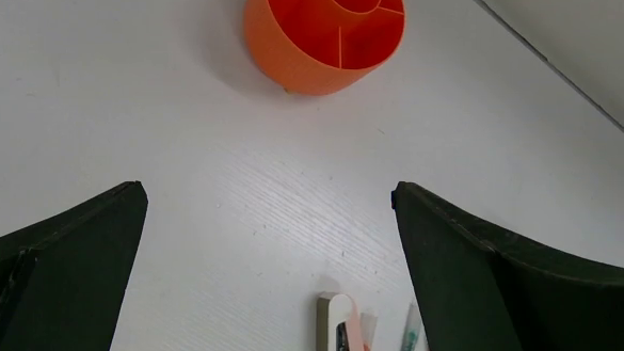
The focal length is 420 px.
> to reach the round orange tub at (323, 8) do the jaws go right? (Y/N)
Y
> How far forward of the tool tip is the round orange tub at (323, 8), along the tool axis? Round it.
The round orange tub at (323, 8): 24 centimetres.
